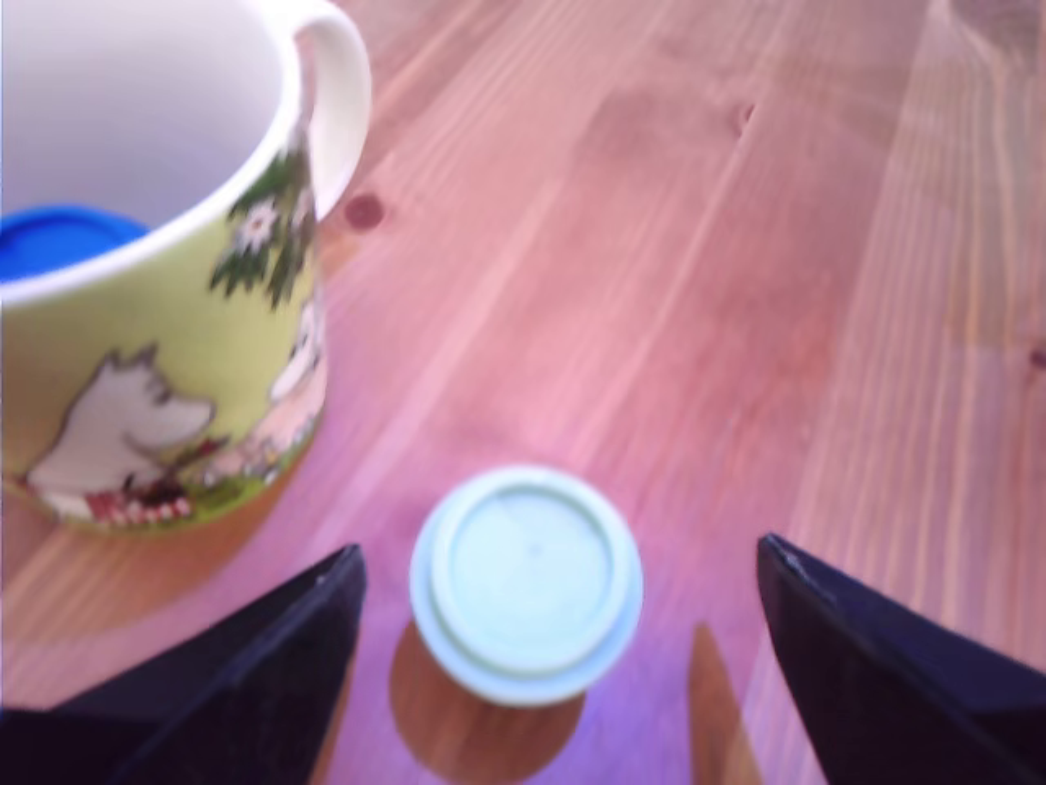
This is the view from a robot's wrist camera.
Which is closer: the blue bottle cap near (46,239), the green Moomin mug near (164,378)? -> green Moomin mug
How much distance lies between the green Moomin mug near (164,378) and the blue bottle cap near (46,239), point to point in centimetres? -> 5.2
